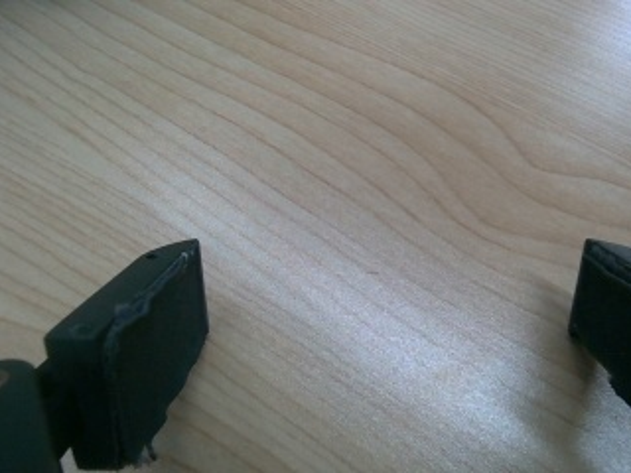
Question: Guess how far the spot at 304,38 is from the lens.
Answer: 150 millimetres

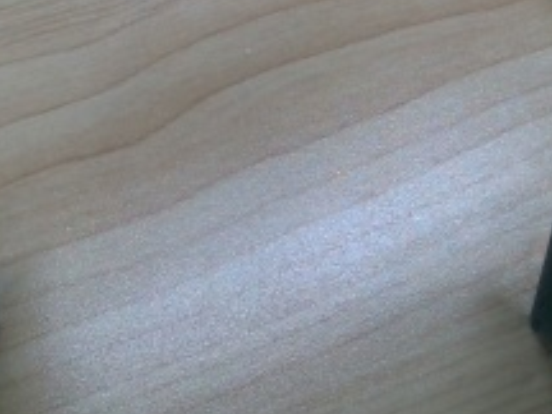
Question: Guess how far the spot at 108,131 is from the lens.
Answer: 111 millimetres

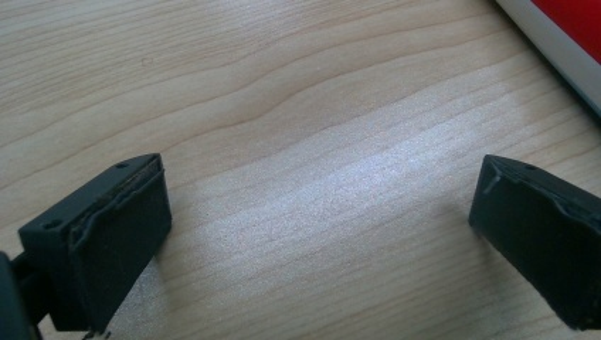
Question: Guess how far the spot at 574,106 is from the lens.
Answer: 118 millimetres

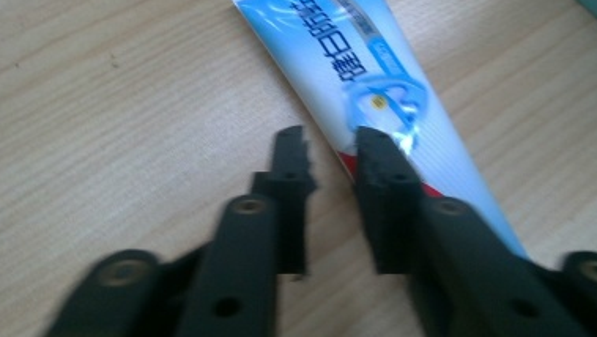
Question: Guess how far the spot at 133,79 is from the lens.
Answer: 137 millimetres

